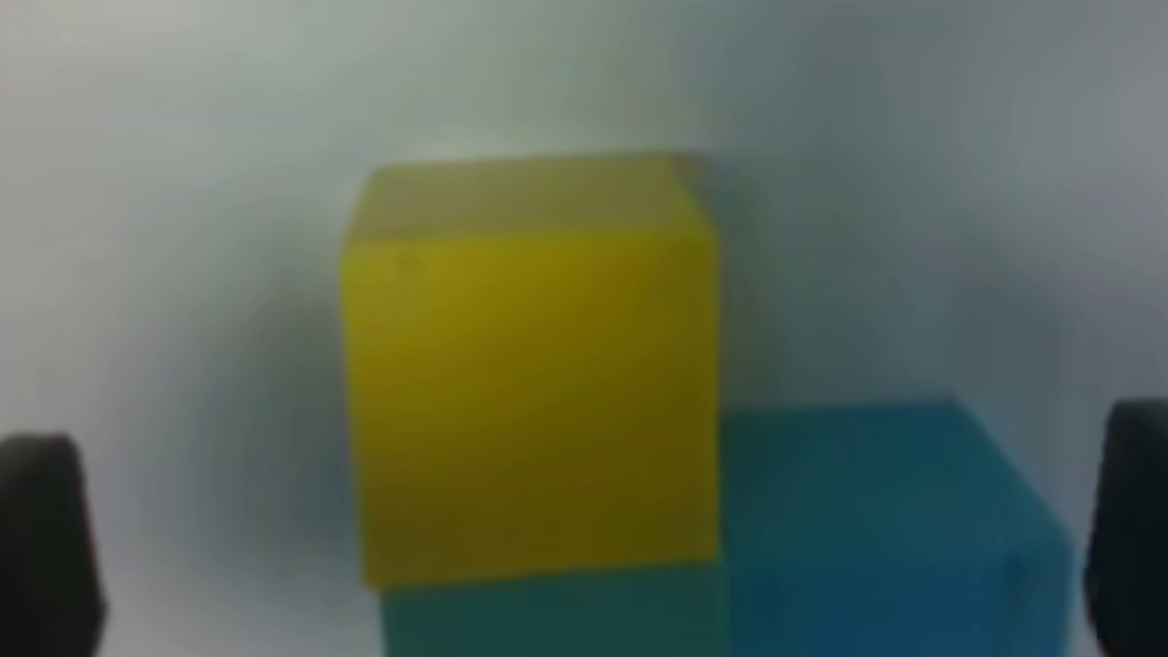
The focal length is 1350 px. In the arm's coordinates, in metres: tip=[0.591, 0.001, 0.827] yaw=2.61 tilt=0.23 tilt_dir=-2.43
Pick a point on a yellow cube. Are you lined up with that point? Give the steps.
Yellow cube: pixel (531, 298)
Spot straight below the gripper: (531, 381)
Offset right in the image ≈ 0.000 m
Offset up in the image ≈ 0.009 m
Image right, in the arm's axes = (cos(yaw), sin(yaw)) = (cos(2.61), sin(2.61)) = (-0.862, 0.507)
Image up, in the arm's axes = (-sin(yaw), cos(yaw)) = (-0.507, -0.862)
Move = offset right × image right + offset up × image up = 0.000 × (-0.862, 0.507) + 0.009 × (-0.507, -0.862) = (-0.005, -0.008) m
Target = tip + move = (0.591, 0.001) + (-0.005, -0.008) = (0.586, -0.007) m
Length of the move = √((-0.005)² + (-0.008)²) = 0.009 m
Lined up (within 0.02 m)? 0.009 < 0.02, so yes
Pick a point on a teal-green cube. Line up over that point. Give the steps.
Teal-green cube: pixel (653, 620)
Spot straight below the gripper: (531, 381)
Offset right in the image ≈ 0.014 m
Offset up in the image ≈ -0.029 m
Image right, in the arm's axes = (cos(yaw), sin(yaw)) = (cos(2.61), sin(2.61)) = (-0.862, 0.507)
Image up, in the arm's axes = (-sin(yaw), cos(yaw)) = (-0.507, -0.862)
Move = offset right × image right + offset up × image up = 0.014 × (-0.862, 0.507) + (-0.029) × (-0.507, -0.862) = (0.003, 0.032) m
Target = tip + move = (0.591, 0.001) + (0.003, 0.032) = (0.594, 0.033) m
Length of the move = √(0.003² + 0.032²) = 0.032 m
Lined up before moving (within 0.02 m)? 0.032 ≥ 0.02, so no
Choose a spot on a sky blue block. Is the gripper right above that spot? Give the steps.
Sky blue block: pixel (891, 551)
Spot straight below the gripper: (531, 381)
Offset right in the image ≈ 0.042 m
Offset up in the image ≈ -0.023 m
Image right, in the arm's axes = (cos(yaw), sin(yaw)) = (cos(2.61), sin(2.61)) = (-0.862, 0.507)
Image up, in the arm's axes = (-sin(yaw), cos(yaw)) = (-0.507, -0.862)
Move = offset right × image right + offset up × image up = 0.042 × (-0.862, 0.507) + (-0.023) × (-0.507, -0.862) = (-0.025, 0.041) m
Target = tip + move = (0.591, 0.001) + (-0.025, 0.041) = (0.566, 0.042) m
Length of the move = √((-0.025)² + 0.041²) = 0.048 m
Lined up (within 0.02 m)? 0.048 ≥ 0.02, so no
